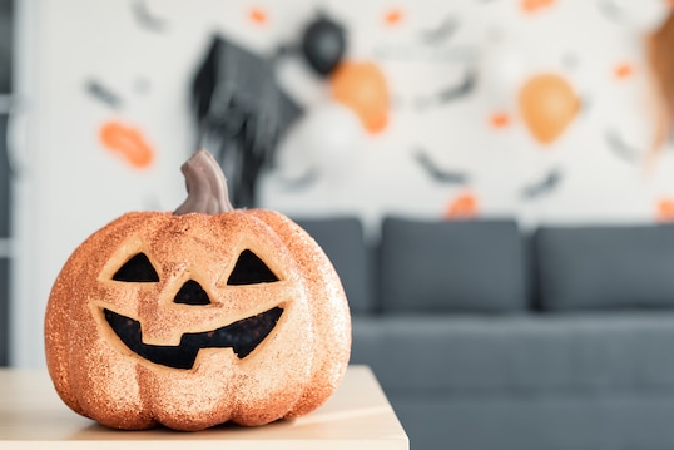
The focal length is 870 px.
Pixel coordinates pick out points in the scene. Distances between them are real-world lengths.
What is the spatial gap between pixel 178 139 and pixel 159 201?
289 millimetres

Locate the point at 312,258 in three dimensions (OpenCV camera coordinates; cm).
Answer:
(-2, 3, 88)

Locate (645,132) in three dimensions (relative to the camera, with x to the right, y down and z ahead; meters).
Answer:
(1.36, -0.41, 3.82)

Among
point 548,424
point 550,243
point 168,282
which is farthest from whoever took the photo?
point 550,243

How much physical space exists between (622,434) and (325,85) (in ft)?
6.57

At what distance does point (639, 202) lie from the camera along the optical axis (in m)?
3.81

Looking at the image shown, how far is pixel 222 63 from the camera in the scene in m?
3.57

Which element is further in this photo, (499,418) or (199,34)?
(199,34)

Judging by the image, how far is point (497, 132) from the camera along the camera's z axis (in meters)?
3.84

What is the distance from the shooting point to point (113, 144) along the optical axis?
3.91 metres

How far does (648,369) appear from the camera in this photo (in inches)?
105

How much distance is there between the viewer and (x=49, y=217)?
391 cm

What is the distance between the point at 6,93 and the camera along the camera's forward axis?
3952 mm

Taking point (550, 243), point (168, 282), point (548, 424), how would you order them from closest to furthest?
point (168, 282) → point (548, 424) → point (550, 243)

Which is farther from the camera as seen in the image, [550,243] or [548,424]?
[550,243]

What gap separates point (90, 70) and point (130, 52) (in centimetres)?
20

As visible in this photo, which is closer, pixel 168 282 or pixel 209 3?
pixel 168 282

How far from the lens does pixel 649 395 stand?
2.66 metres

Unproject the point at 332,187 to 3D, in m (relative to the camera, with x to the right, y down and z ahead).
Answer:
(-0.02, -0.17, 3.84)

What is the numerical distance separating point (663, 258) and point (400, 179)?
115cm

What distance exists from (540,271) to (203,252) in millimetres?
2795

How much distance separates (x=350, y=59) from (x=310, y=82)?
206 millimetres

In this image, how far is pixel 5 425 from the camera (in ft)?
2.57
